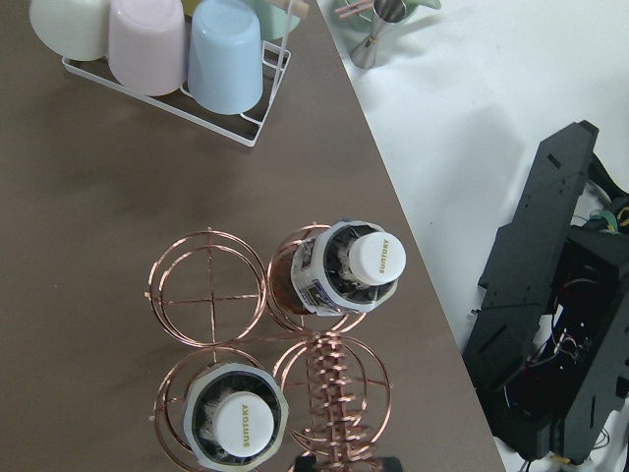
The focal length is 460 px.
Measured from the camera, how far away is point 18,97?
0.507 metres

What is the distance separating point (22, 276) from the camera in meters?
0.472

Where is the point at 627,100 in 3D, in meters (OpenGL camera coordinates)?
(0.577, 0.255, -0.839)

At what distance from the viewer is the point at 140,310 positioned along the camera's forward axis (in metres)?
0.490

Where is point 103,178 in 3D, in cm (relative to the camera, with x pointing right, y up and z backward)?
(-23.5, 6.7, -51.0)

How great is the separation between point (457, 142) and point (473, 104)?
3.07 inches

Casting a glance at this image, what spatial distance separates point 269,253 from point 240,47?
0.225m

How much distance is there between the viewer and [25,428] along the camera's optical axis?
44.5cm

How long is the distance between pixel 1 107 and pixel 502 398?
0.672 meters

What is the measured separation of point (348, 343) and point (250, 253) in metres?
0.155

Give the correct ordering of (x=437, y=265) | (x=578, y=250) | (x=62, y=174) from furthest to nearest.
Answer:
(x=437, y=265), (x=578, y=250), (x=62, y=174)

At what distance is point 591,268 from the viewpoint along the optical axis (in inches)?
21.50

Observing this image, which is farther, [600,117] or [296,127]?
[600,117]

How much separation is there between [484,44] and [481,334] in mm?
503

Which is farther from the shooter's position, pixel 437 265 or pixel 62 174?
pixel 437 265

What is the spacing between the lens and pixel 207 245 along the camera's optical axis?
20.31 inches

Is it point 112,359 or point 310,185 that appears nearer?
point 112,359

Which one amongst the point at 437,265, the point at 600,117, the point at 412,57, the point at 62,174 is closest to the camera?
the point at 62,174

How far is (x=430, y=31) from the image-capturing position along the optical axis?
77.2 cm

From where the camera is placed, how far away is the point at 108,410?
0.464 m

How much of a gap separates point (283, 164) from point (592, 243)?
1.243 ft

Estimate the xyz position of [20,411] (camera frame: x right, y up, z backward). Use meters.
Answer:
(-0.290, -0.170, -0.447)

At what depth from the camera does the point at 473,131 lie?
2.457 feet
